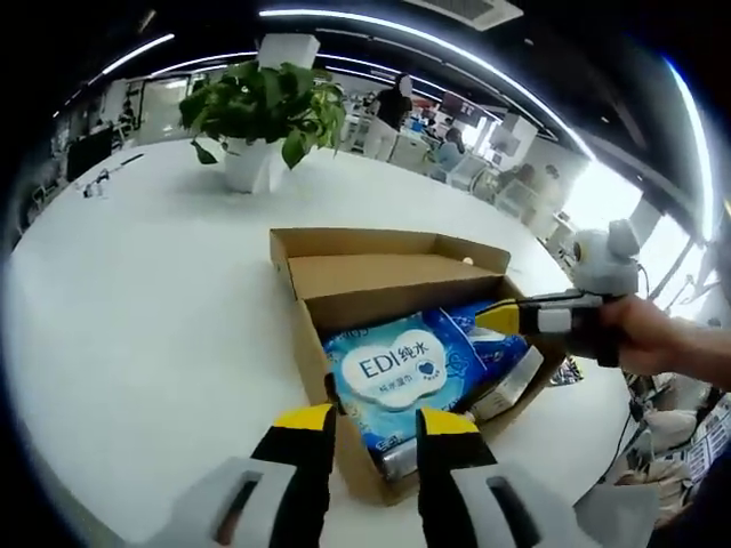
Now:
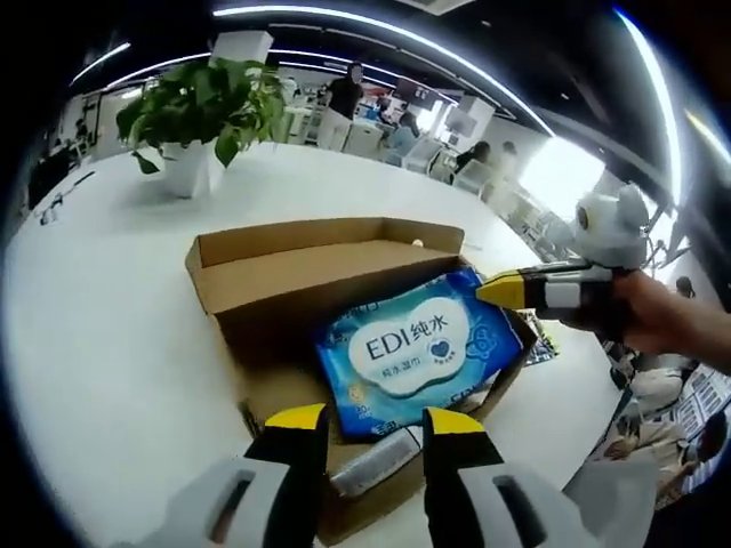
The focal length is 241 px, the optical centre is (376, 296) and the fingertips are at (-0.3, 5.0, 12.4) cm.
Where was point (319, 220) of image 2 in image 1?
[381, 230]
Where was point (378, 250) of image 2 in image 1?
[433, 263]
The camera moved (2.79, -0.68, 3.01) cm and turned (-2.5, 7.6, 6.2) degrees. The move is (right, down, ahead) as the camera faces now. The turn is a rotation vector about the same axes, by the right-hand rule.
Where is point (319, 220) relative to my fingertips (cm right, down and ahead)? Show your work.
Same point in image 1: (381, 230)
Lens distortion: too large to triangulate
Depth ≈ 32.2 cm
Right of the camera ≈ -8.0 cm
Down from the camera ≈ -10.7 cm
From the fingertips = (right, down, depth) − fingertips = (-8.0, -10.7, 32.2) − (-0.3, 5.0, 12.4) = (-7.7, -15.7, 19.8) cm
Between the fingers? no
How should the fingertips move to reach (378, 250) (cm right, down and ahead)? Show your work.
Same point in image 1: (433, 263)
Lens distortion: too large to triangulate
Depth ≈ 31.4 cm
Right of the camera = (x − centre x) × depth ÷ focal length = (378 − 376) × 31.4 ÷ 241 = 0.3 cm
Down from the camera = (y − centre y) × depth ÷ focal length = (250 − 296) × 31.4 ÷ 241 = -6.0 cm
From the fingertips = (right, down, depth) − fingertips = (0.3, -6.0, 31.4) − (-0.3, 5.0, 12.4) = (0.6, -11.0, 19.0) cm
Between the fingers? no
